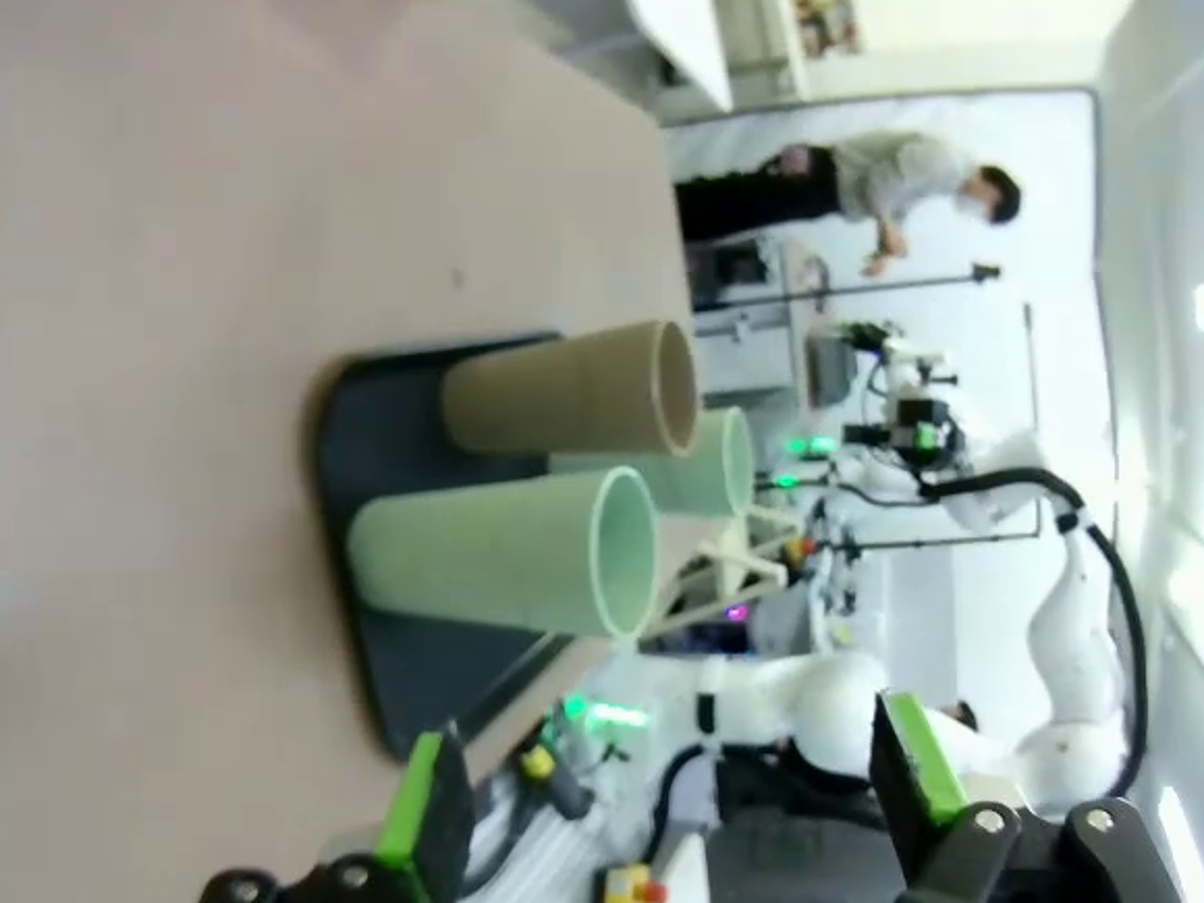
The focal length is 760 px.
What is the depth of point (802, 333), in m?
2.143
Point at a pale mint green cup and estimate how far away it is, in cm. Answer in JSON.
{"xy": [551, 553], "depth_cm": 34.7}
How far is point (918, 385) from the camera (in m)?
0.899
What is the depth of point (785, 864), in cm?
336.1
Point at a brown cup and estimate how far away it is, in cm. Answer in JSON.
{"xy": [605, 391], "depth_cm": 43.6}
